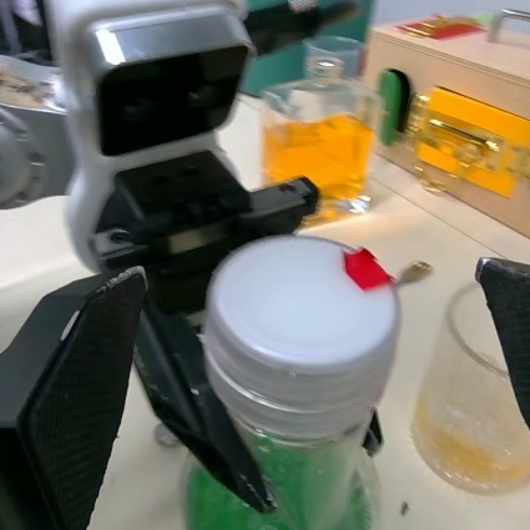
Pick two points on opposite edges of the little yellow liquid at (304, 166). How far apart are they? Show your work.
Actual size: about 9.1 cm
Endpoints: (263, 166), (367, 166)
Size in pixels = 367 - 263 = 104 px
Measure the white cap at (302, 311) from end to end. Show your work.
Actual size: about 4.0 cm
Endpoints: (285, 435), (313, 239)
Size in pixels = sqrt((313 - 285)^2 + (435 - 239)^2) = 198 px
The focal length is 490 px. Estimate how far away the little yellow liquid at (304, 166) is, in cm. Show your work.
Depth = focal length * actual size / size in pixels = 490 * 9.1 / 104 = 42.9 cm
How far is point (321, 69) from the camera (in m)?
0.391
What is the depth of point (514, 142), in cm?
41.2
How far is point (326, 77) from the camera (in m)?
0.397
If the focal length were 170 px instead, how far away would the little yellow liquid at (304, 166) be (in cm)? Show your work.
Depth = focal length * actual size / size in pixels = 170 * 9.1 / 104 = 14.9 cm
